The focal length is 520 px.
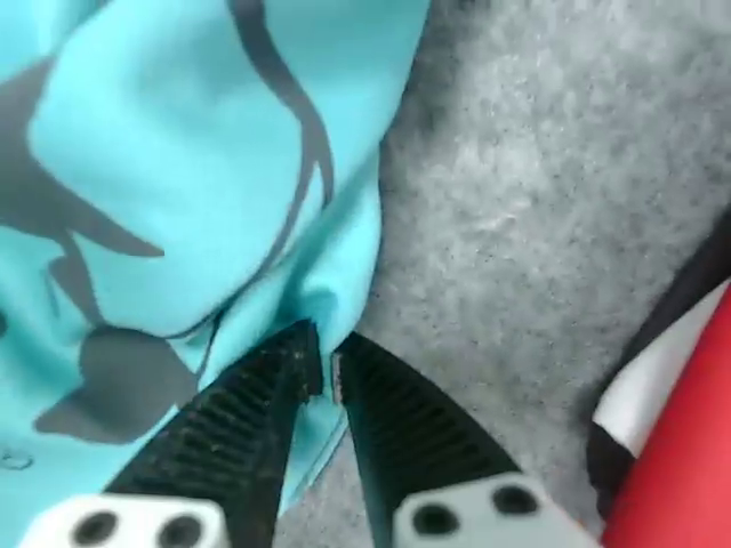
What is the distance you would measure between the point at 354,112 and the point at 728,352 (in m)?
0.08

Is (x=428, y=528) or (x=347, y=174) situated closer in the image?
(x=428, y=528)

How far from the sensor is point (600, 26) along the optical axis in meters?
0.11

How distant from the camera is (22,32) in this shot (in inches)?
4.09

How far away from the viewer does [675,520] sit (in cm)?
8.7

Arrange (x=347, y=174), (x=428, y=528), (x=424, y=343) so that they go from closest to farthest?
1. (x=428, y=528)
2. (x=347, y=174)
3. (x=424, y=343)

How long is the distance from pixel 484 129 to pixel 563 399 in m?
0.07

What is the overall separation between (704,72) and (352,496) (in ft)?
0.45

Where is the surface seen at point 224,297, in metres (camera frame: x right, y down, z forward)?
(-0.030, 0.007, 0.117)

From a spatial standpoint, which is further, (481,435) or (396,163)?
(396,163)

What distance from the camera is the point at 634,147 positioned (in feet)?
0.40

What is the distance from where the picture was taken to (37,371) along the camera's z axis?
0.12 m

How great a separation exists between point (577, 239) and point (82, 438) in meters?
0.13

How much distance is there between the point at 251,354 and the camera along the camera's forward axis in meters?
0.12

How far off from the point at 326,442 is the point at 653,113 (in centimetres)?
11.0

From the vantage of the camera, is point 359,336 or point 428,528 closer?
point 428,528

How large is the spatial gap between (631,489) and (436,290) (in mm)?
57

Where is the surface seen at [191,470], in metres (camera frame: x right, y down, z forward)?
(-0.027, 0.033, 0.085)

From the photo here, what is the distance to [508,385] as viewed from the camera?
137 mm

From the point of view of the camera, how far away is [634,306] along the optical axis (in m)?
0.13

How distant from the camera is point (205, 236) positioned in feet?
0.37

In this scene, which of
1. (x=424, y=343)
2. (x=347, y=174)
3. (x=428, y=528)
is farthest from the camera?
(x=424, y=343)

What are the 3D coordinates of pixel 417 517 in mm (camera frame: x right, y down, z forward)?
(9, 36, 76)
